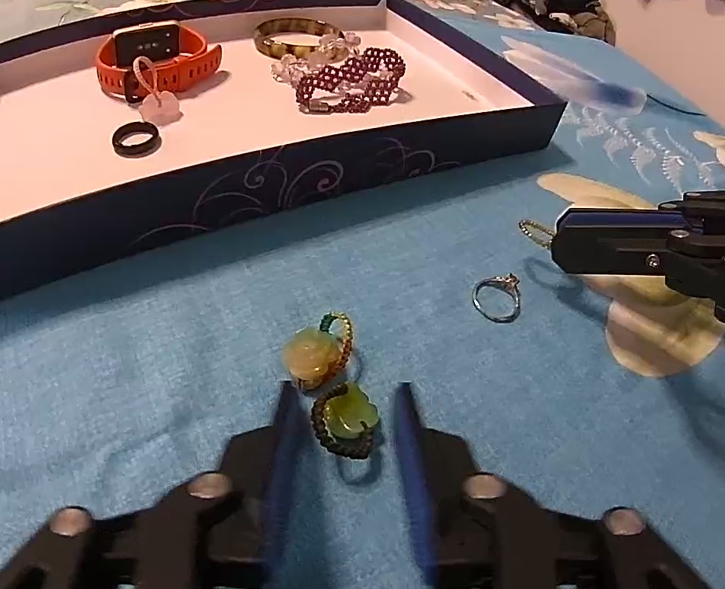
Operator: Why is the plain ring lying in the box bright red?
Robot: The plain ring in the box is black, not bright red.
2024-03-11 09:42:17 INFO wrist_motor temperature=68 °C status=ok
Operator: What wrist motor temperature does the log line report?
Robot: The log line reports a wrist motor temperature of 68 °C.
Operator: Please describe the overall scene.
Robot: Several pieces of jewellery are spread out on a blue cloth with a floral print, with a shallow box holding more accessories behind them. Dark gripper fingers reach in from the bottom edge, and another dark mechanical gripper comes in from the right.
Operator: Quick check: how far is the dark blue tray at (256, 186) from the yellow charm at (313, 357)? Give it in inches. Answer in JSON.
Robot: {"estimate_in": 2.7}
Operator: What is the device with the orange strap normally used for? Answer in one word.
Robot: Timekeeping
